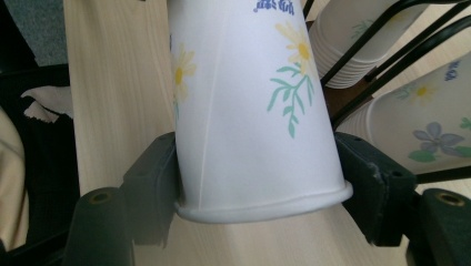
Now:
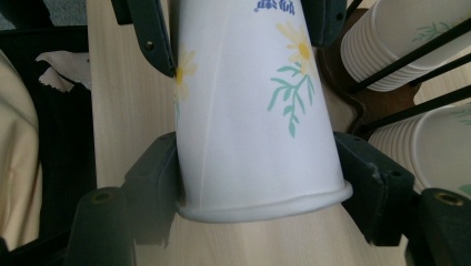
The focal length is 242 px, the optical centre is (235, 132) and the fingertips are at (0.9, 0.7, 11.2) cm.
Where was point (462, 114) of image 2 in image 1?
[399, 92]
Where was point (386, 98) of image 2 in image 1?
[346, 94]
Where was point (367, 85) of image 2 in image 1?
[325, 83]
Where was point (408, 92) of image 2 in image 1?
[365, 87]
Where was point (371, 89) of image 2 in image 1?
[329, 86]
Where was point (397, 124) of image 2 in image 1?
[353, 114]
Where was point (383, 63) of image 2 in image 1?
[334, 61]
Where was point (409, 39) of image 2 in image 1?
[348, 37]
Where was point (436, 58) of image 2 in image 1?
[375, 50]
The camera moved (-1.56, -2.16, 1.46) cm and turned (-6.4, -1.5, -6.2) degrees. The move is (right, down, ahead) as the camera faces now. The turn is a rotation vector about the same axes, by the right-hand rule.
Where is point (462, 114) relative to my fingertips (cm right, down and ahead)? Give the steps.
In image 1: (399, 92)
Lens distortion: small
With the camera's turn undone = (399, 92) rotated by (6.4, 1.5, 6.2) degrees = (417, 82)
Shift in x = 417 - 462 = -45 px
Pixels from centre = 417 - 235 = 182 px
Depth = (focal length * move right - pixels from centre * move ahead) / shift = (242 * (-1.56) - 182 * 1.46) / (-45) = (-377.52 - 265.72) / (-45) = -643.24 / (-45) = 14.3 cm
Right of the camera ≈ 13.6 cm
Down from the camera ≈ -1.1 cm
From the fingertips = (right, down, depth) - fingertips = (13.6, -1.1, 14.3) - (0.9, 0.7, 11.2) = (12.7, -1.8, 3.1) cm
Between the fingers? no
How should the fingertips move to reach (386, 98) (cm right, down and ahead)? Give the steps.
In image 1: (346, 94)
Lens distortion: small
With the camera's turn undone = (346, 94) rotated by (6.4, 1.5, 6.2) degrees = (361, 78)
Shift in x = 361 - 386 = -25 px
Pixels from centre = 361 - 235 = 126 px
Depth = (focal length * move right - pixels from centre * move ahead) / shift = (242 * (-1.56) - 126 * 1.46) / (-25) = (-377.52 - 183.96) / (-25) = -561.48 / (-25) = 22.5 cm
Right of the camera ≈ 14.1 cm
Down from the camera ≈ -3.3 cm
From the fingertips = (right, down, depth) - fingertips = (14.1, -3.3, 22.5) - (0.9, 0.7, 11.2) = (13.2, -4.0, 11.3) cm
Between the fingers? no
